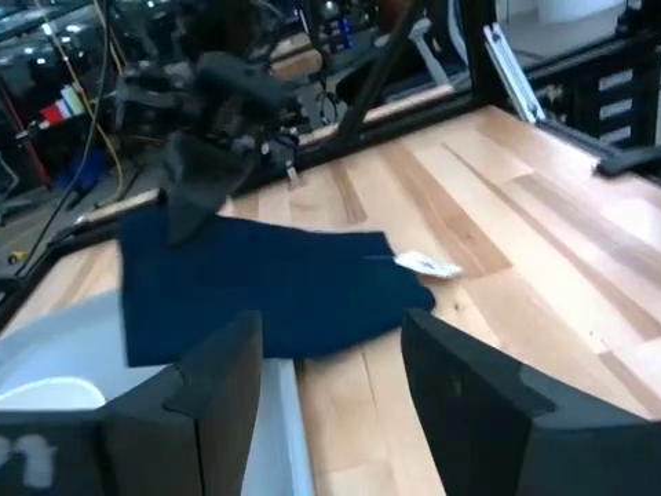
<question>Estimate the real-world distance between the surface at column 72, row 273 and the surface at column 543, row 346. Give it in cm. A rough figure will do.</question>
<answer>62 centimeters</answer>
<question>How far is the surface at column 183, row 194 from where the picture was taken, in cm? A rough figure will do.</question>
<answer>32 centimeters</answer>
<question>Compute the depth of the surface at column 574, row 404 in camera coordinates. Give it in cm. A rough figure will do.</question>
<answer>6 centimeters</answer>
